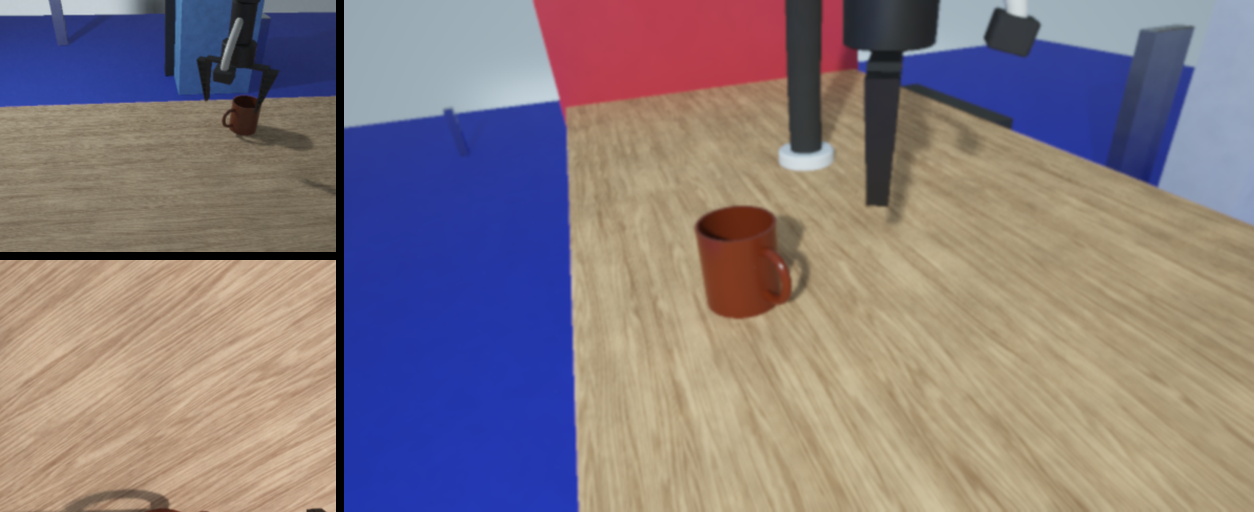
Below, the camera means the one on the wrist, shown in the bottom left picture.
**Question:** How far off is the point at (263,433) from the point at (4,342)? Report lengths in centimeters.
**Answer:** 24.0

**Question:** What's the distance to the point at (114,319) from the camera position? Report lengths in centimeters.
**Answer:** 23.2

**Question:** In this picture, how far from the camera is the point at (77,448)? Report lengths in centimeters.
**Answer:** 25.9

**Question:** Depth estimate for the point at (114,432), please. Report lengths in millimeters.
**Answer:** 255

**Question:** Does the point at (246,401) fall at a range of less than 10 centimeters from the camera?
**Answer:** No.

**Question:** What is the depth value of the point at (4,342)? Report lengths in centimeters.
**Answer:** 23.7

